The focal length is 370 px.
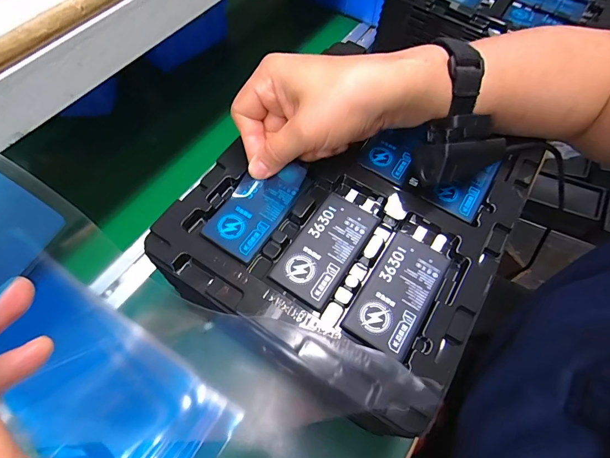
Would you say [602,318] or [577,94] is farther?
[577,94]

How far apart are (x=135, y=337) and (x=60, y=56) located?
0.238 m

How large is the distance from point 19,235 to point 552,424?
0.309 m

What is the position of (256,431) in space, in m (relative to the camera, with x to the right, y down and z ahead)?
(-0.043, 0.180, 0.325)

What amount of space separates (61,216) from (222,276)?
104mm

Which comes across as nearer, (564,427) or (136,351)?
(564,427)

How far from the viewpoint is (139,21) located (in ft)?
0.887

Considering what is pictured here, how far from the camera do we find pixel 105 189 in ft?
1.818

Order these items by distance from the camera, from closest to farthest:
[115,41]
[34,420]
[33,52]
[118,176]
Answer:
[33,52] < [115,41] < [34,420] < [118,176]

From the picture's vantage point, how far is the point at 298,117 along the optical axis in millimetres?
234

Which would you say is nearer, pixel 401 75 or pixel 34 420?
pixel 401 75

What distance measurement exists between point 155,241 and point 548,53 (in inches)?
12.40

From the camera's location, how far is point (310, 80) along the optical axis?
0.231 metres

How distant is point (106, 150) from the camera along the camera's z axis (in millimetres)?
558

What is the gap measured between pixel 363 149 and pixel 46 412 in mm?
346

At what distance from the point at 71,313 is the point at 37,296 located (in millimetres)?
31

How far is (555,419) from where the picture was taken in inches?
9.13

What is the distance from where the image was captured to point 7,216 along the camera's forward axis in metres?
0.146

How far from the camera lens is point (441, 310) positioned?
0.784ft

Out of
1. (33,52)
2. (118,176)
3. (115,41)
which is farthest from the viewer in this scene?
(118,176)

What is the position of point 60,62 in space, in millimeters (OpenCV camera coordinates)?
(-157, -107, 235)

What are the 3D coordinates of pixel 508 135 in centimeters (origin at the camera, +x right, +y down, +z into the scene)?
(17.0, -7.8, 30.6)

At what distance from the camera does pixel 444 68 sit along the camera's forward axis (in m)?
0.243
